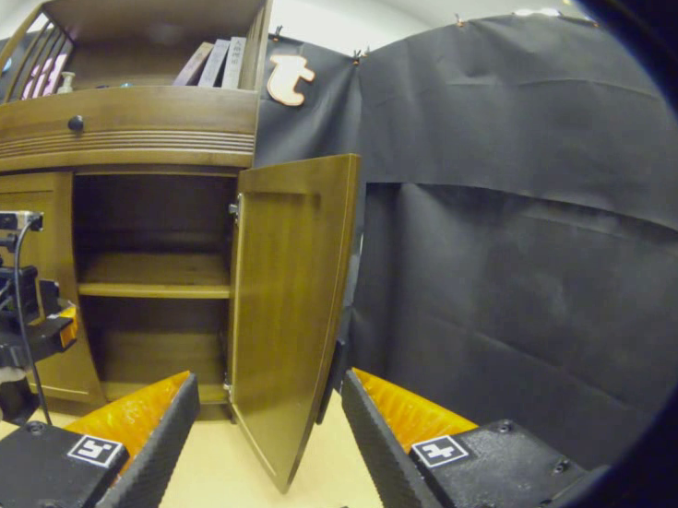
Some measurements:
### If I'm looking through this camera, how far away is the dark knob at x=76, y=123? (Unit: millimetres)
The dark knob at x=76, y=123 sits about 257 millimetres away.

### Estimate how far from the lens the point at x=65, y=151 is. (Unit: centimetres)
Approximately 27 centimetres.

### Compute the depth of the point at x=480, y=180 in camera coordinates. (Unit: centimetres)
Somewhere near 71 centimetres.

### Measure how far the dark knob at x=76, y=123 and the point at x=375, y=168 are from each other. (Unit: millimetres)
I'd say 1009 millimetres.

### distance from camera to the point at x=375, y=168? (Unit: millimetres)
Around 1111 millimetres.

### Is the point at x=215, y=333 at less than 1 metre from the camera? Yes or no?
Yes.

